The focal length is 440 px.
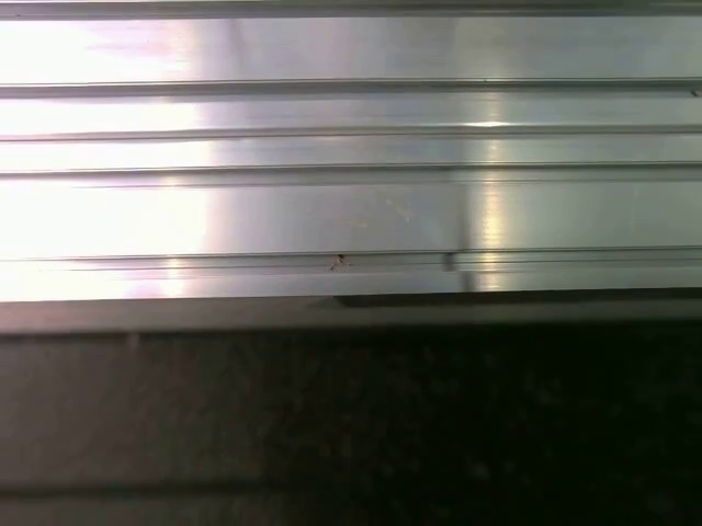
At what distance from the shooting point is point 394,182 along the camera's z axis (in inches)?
7.88

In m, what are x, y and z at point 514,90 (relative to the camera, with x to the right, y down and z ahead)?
(0.076, -0.083, 0.200)

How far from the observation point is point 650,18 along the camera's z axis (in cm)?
20.1

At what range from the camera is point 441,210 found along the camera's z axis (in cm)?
20.2

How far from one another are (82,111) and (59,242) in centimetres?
6.1

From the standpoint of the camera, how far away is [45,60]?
0.20 metres

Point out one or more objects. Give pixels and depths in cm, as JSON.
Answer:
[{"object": "slatted aluminium table", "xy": [352, 164], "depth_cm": 19.8}]

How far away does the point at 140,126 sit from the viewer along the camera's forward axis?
0.20m

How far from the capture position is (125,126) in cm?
19.5

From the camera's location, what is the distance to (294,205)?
0.20m

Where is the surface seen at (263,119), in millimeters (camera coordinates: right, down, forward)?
(-40, -68, 197)

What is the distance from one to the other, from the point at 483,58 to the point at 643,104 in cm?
7.8

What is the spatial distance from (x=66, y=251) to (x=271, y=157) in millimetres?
105

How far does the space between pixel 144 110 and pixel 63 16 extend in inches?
2.25

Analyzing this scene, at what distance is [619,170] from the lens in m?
0.20
